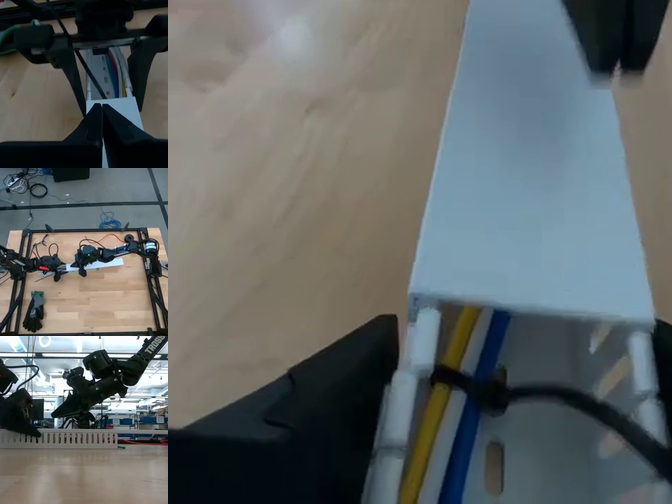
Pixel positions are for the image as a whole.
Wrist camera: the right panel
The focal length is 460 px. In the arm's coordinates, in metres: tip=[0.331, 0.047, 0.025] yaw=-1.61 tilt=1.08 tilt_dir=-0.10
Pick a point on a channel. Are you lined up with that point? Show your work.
Channel: pixel (538, 198)
Going straight down, the gripper lands at: (519, 335)
Error right in the image ~ 0.002 m
Error up in the image ~ 0.026 m
Image right, in the arm's axes = (cos(yaw), sin(yaw)) = (cos(-1.61), sin(-1.61)) = (-0.039, -0.999)
Image up, in the arm's axes = (-sin(yaw), cos(yaw)) = (0.999, -0.039)
Move = error right * image right + error up * image up = 0.002 * (-0.039, -0.999) + 0.026 * (0.999, -0.039) = (0.026, -0.003) m
New position = tip + move = (0.331, 0.047) + (0.026, -0.003) = (0.357, 0.044) m
Length of the move = sqrt(0.026**2 + (-0.003)**2) = 0.026 m
Lined up (within 0.02 m)? 0.026 >= 0.02, so no
